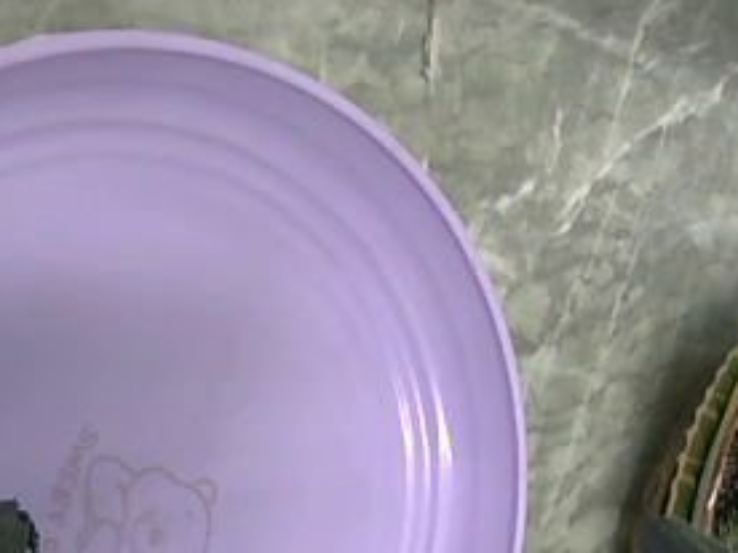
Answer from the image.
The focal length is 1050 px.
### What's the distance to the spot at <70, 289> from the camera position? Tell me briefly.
That's 0.219m.

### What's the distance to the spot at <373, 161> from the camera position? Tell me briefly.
That's 0.242m.

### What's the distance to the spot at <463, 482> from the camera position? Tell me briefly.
That's 0.271m.

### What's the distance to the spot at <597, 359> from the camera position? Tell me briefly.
That's 0.336m.

